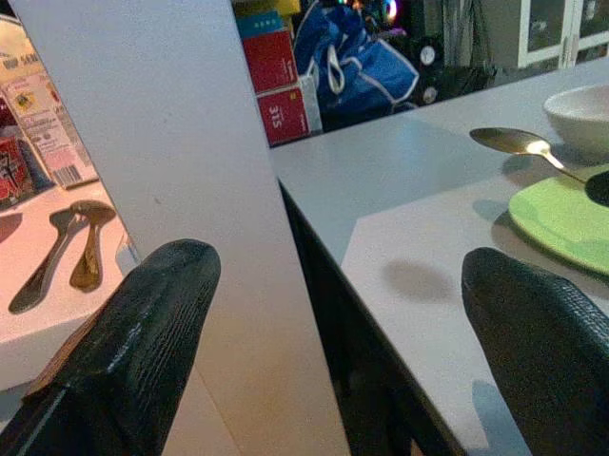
Query: how far away is the green plate at pixel [560, 223] from the camera in this shot
Give it in cm.
Result: About 33.9 centimeters.
Query: Find the depth of the spot at pixel [517, 408]. Give it in cm.
Result: The depth is 7.9 centimeters.
Query: Who's closer to the camera, the spot at pixel [471, 80] or the spot at pixel [62, 274]?
Result: The spot at pixel [62, 274] is closest.
Query: Does the spot at pixel [533, 204] appear closer to the camera than the spot at pixel [36, 21] in this picture? Return a boolean.
Result: False
Query: If I'm looking through this camera, how far away is the spot at pixel [146, 63] (cm)?
Result: About 19.6 centimeters from the camera.
